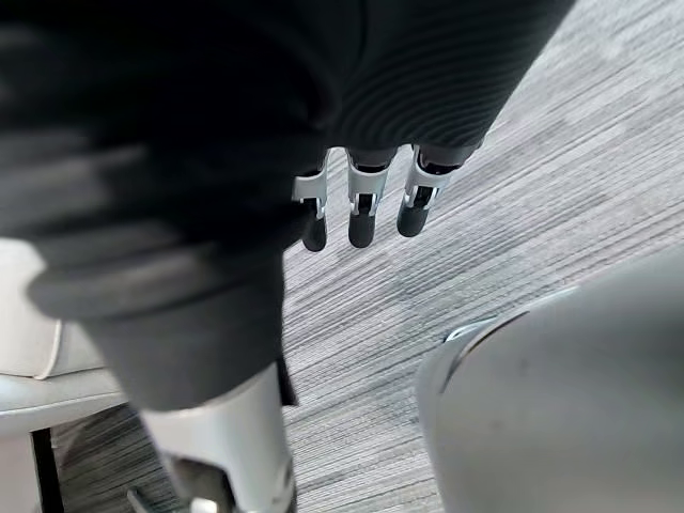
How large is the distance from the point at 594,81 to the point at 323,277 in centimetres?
53.9

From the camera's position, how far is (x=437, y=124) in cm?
8.3

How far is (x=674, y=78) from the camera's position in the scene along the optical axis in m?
0.450

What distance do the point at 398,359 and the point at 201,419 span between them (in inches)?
21.08

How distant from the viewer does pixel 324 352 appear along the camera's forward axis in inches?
24.48

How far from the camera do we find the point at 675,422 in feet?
0.322

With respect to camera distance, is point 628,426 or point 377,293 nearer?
point 628,426

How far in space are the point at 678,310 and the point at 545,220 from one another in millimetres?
444

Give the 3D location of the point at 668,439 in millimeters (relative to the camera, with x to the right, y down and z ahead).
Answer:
(105, 53, 98)

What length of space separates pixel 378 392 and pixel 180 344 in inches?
22.23

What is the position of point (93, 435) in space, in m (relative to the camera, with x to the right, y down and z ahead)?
(-0.607, 0.425, 0.829)

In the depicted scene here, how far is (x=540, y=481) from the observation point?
111mm

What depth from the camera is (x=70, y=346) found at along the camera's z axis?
1.630ft

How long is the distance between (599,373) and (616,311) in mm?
26

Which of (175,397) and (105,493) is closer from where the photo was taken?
(175,397)

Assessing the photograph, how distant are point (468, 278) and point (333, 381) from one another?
303 millimetres

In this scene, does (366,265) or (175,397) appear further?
(366,265)

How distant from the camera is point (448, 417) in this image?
0.137 meters

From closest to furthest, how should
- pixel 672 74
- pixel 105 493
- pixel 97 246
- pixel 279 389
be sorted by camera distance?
pixel 97 246 < pixel 279 389 < pixel 672 74 < pixel 105 493

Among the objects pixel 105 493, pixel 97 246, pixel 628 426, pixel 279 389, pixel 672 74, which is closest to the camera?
pixel 97 246

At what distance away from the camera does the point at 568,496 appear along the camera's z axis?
11.2cm

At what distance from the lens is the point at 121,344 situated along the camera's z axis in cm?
5.5

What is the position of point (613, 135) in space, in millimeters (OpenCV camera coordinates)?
(418, -198, 473)
